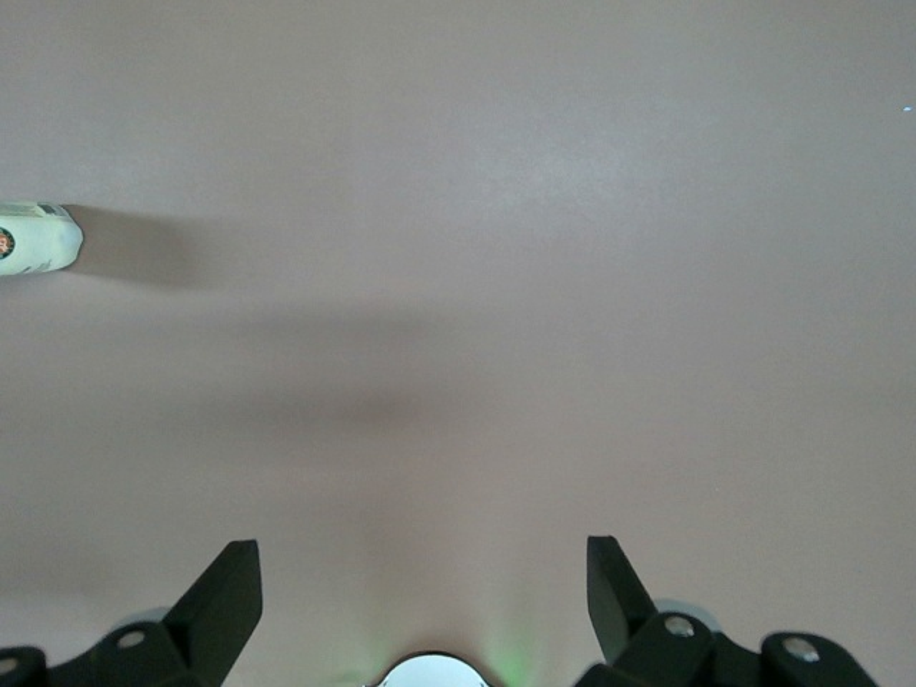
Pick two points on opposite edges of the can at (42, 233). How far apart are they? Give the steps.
Physical size ≈ 7.2 cm
Endpoints: (42, 202), (42, 272)
Size in the image = 272 - 202 = 70 px
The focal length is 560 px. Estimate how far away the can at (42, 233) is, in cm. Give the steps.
Distance from the camera = focal length · physical size / size in the image = 560 · 7.2 / 70 = 57.6 cm
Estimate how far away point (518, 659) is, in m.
0.722
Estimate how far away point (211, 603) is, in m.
0.119
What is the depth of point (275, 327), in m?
0.628
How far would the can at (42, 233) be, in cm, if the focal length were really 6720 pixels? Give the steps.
Distance from the camera = focal length · physical size / size in the image = 6720 · 7.2 / 70 = 691.2 cm
